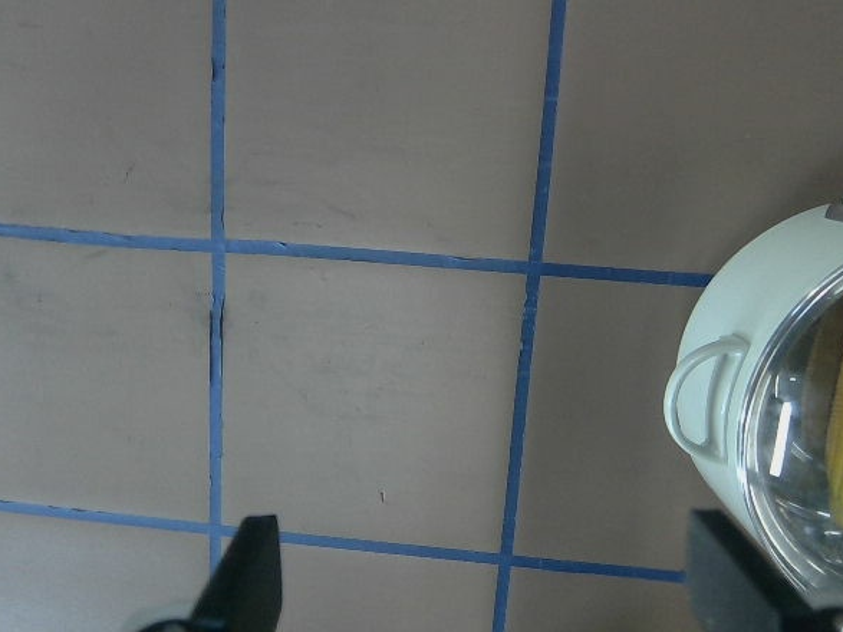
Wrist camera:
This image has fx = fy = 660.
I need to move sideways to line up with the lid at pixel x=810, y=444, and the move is 241 mm to the right.
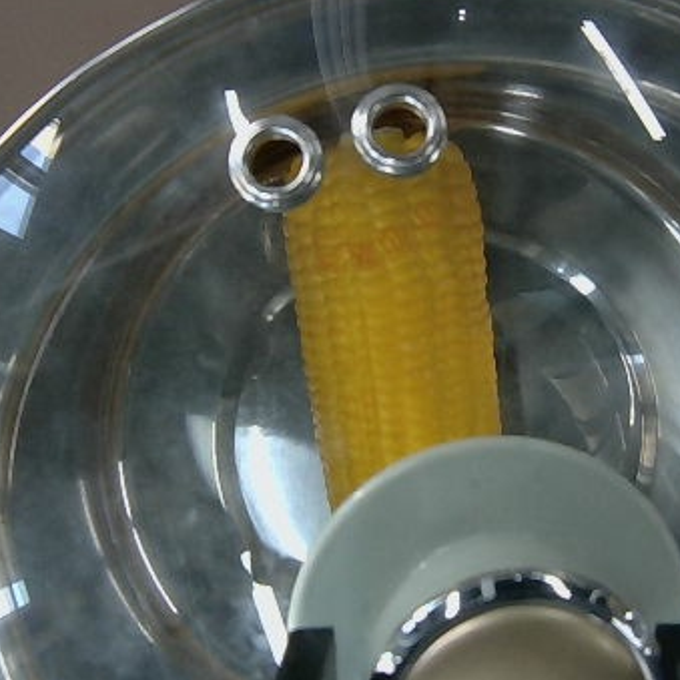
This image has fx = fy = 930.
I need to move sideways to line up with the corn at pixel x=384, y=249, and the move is 22 mm to the left.
